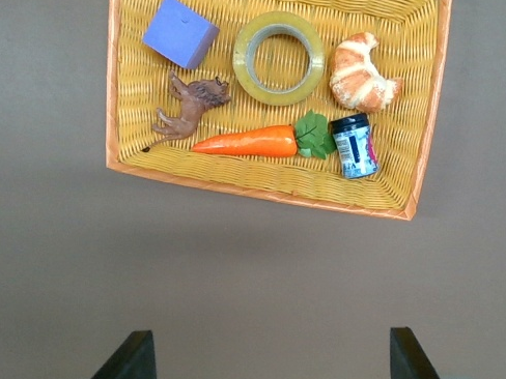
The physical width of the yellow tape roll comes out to 10.9 centimeters.
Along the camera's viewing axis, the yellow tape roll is 47.5 centimeters out.
